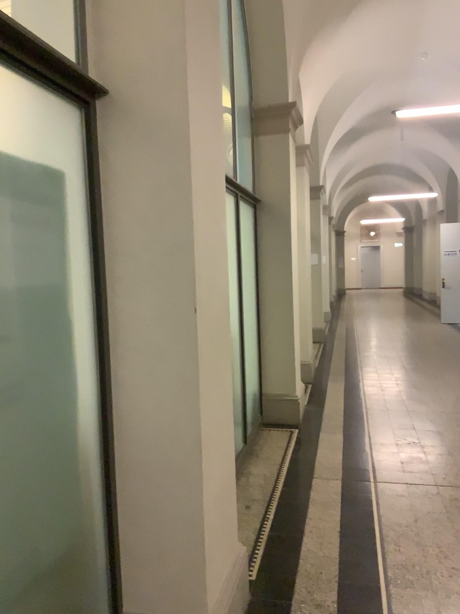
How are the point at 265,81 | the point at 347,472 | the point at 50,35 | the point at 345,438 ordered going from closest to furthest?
the point at 50,35 < the point at 347,472 < the point at 345,438 < the point at 265,81

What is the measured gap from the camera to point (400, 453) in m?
4.06

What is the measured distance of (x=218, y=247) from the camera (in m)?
1.89

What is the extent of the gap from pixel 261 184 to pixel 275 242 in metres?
0.57

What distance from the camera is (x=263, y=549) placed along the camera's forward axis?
2.80 m

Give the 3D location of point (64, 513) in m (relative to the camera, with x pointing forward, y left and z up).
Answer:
(1.60, 0.51, -0.66)

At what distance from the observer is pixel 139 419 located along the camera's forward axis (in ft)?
6.08

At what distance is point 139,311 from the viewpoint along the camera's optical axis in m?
1.82

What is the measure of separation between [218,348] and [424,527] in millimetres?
1916

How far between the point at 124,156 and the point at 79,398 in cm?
85

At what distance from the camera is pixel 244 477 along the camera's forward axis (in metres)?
3.74

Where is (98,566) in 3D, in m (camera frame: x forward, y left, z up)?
(1.80, 0.46, -0.93)

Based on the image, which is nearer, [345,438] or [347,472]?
[347,472]

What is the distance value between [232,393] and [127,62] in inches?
65.9

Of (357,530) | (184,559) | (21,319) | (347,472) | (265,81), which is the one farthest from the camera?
(265,81)

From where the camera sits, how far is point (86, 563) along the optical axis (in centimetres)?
172

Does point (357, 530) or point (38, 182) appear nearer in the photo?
point (38, 182)

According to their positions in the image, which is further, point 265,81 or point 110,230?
point 265,81

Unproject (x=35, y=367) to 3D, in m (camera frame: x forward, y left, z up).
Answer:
(1.47, 0.55, -0.19)

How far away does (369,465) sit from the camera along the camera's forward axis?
12.7ft

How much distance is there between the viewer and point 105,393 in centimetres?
188

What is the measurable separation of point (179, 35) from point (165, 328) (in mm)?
1014

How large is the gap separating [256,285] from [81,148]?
3207 millimetres
